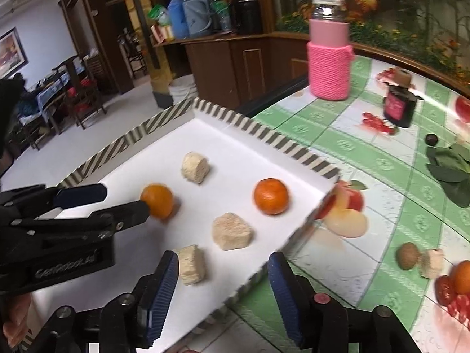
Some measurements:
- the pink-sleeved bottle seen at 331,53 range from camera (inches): 10.4
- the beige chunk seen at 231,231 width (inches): 1.3
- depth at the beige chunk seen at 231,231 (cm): 17.4
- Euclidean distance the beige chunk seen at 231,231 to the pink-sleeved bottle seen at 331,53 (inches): 12.4
